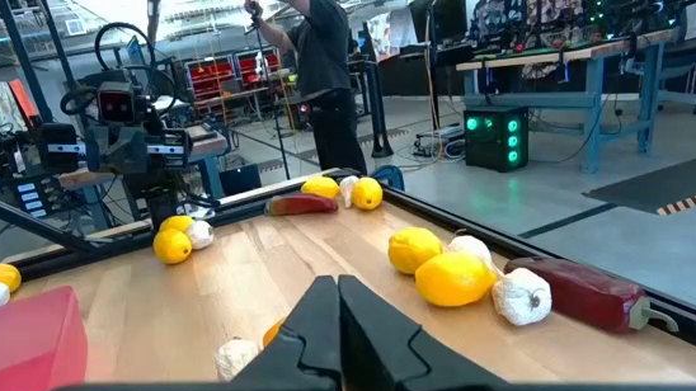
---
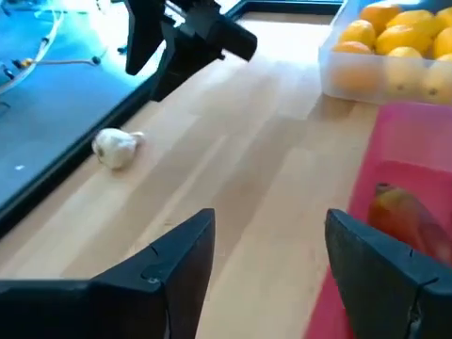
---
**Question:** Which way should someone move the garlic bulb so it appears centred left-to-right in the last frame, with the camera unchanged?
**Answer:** right

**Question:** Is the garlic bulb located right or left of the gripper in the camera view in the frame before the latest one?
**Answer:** right

